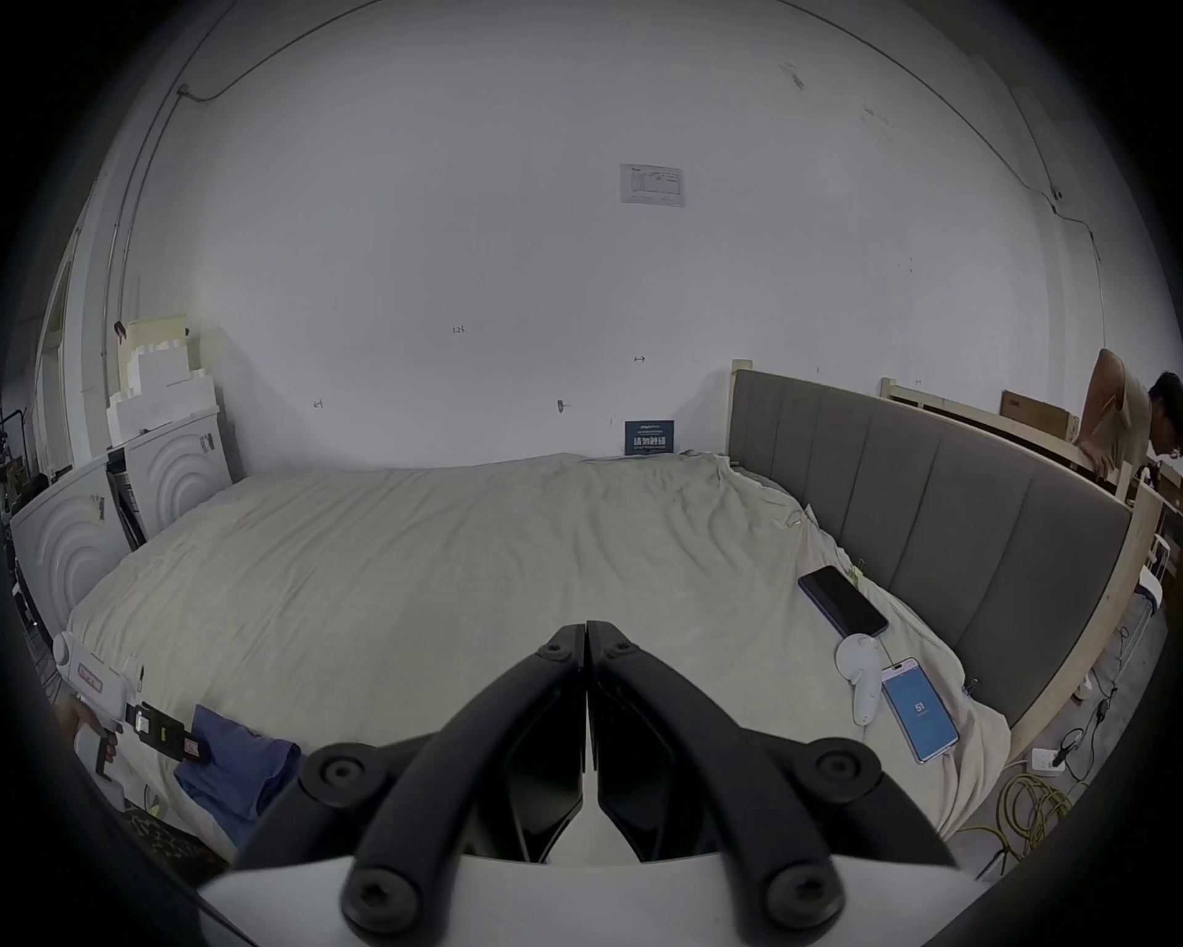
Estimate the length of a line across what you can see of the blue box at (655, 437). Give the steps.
Actual span ~ 17.6 cm
Edges: (625, 438), (673, 437)
Span in pixels = sqrt((673 - 625)**2 + (438 - 437)**2) = 48 px
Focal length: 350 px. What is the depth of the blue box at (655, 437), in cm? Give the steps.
Distance = focal length * actual span / span in pixels = 350 * 17.6 / 48 = 128.3 cm
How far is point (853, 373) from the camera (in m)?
1.180
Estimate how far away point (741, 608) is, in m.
0.470
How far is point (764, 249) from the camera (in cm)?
101.1
